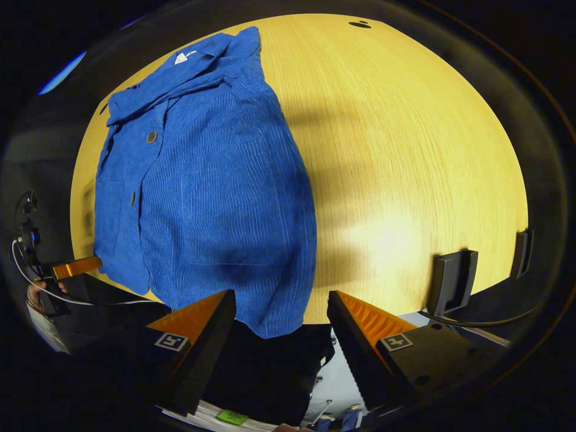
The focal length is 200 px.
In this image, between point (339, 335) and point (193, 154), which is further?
point (193, 154)

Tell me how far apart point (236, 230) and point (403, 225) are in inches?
6.77

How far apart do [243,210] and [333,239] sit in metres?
0.097

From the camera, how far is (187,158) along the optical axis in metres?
0.204

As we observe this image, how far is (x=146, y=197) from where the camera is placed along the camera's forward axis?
210 mm

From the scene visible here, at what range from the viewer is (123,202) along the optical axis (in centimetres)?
23.6

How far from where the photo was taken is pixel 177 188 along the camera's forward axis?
20.8 cm

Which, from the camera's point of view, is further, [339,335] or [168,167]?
[168,167]

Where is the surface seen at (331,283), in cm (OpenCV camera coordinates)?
(4.5, 7.7, 18.1)

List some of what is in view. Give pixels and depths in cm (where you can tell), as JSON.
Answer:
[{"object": "dark bracket", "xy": [451, 282]}, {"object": "table", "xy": [415, 156], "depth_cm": 16.8}, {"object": "garment", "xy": [212, 186], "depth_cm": 19.7}]

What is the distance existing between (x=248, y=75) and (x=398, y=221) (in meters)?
0.273

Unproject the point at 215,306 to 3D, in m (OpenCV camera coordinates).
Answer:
(-0.047, 0.069, 0.109)

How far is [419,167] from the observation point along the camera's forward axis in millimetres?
167

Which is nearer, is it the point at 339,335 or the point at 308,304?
the point at 339,335

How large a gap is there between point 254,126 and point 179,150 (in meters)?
0.106

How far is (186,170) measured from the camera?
20.3 centimetres

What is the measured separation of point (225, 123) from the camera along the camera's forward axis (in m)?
0.195

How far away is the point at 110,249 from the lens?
0.770 feet
